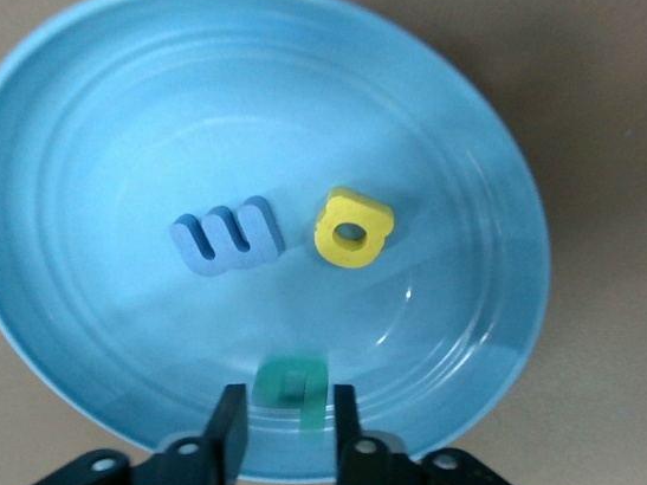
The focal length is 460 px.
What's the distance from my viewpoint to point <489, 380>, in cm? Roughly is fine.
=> 17 centimeters
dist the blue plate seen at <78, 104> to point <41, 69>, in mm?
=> 15 millimeters
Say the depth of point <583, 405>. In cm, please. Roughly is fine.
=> 20 centimeters
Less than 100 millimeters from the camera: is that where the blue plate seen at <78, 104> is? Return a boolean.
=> false
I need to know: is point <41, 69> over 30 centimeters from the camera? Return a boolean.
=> false
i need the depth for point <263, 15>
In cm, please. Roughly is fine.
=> 12 centimeters
